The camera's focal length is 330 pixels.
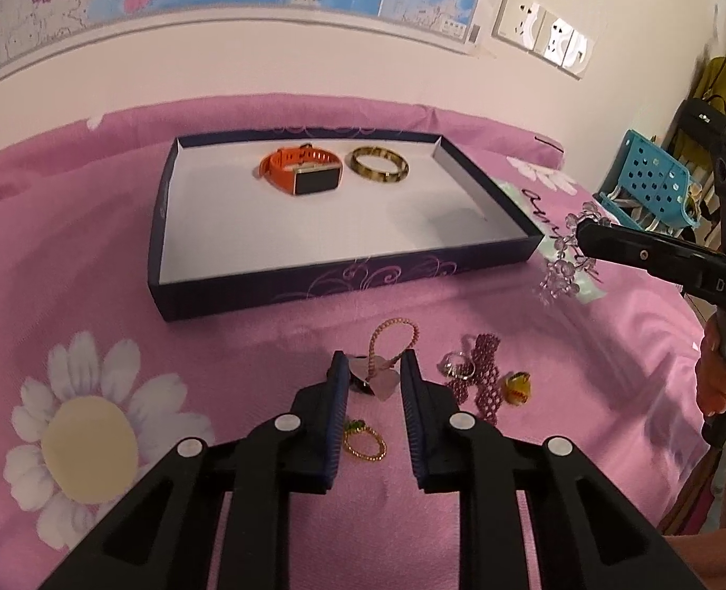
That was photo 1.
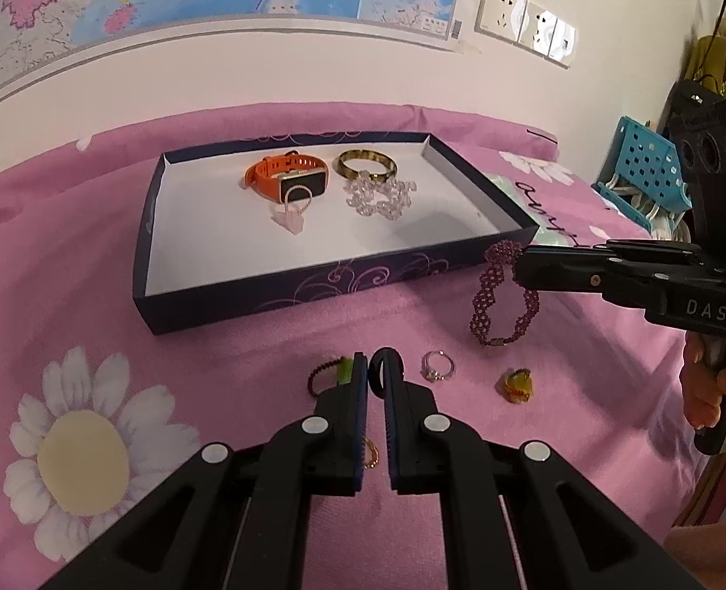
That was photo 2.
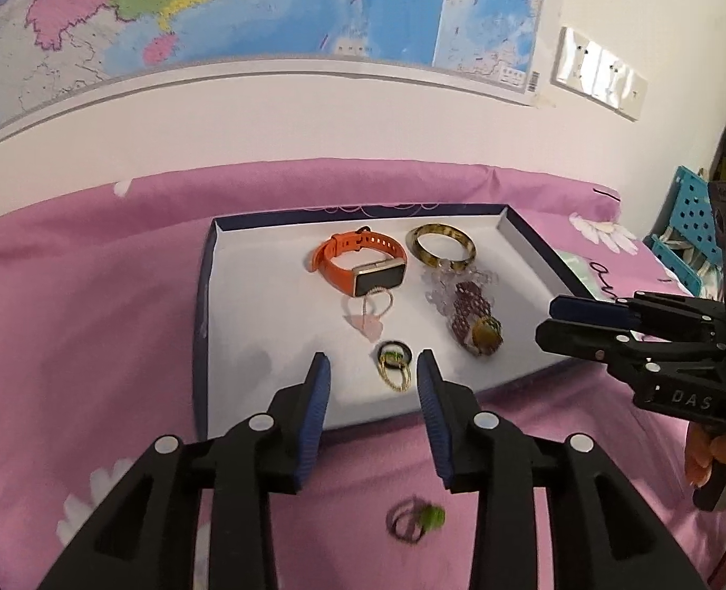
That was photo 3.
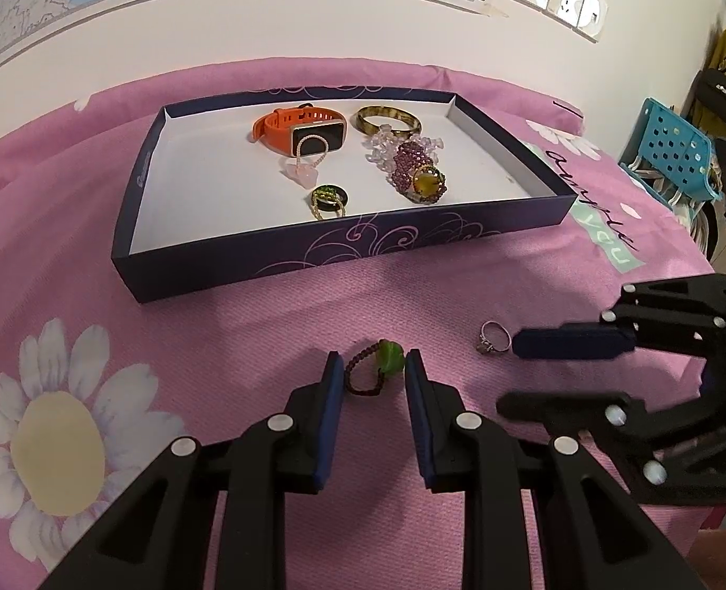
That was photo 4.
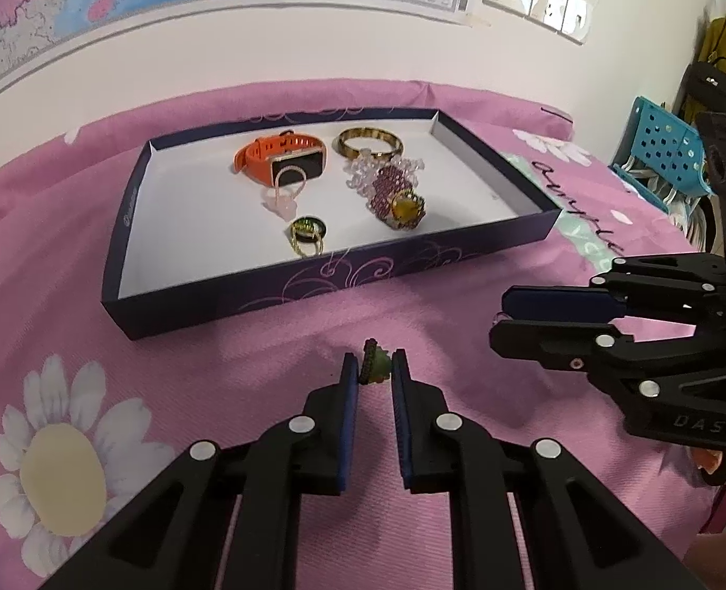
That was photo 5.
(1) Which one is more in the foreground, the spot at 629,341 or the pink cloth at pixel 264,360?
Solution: spot at 629,341
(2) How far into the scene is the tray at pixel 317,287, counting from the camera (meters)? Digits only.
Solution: 0.163
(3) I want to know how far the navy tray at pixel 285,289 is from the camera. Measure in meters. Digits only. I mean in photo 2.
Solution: 0.175
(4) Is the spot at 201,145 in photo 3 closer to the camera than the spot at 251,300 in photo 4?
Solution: No.
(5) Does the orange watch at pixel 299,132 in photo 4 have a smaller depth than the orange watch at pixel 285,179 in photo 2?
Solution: Yes.
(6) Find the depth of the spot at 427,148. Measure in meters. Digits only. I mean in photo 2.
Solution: 0.351
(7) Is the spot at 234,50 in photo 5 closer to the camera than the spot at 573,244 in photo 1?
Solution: No.
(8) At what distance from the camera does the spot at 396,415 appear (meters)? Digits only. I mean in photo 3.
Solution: 0.147
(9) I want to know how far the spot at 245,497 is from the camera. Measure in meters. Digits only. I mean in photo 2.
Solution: 0.066
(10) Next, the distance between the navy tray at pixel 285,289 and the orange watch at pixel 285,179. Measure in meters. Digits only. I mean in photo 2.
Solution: 0.108
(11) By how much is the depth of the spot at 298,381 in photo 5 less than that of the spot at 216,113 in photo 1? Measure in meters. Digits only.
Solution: 0.151
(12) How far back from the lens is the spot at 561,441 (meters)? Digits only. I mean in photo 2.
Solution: 0.148
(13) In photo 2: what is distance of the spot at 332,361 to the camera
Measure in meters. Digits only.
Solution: 0.169
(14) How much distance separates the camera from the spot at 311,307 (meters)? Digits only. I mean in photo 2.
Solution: 0.191
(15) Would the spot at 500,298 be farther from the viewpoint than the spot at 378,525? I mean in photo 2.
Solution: Yes.
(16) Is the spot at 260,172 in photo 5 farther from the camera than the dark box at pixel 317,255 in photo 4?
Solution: Yes.
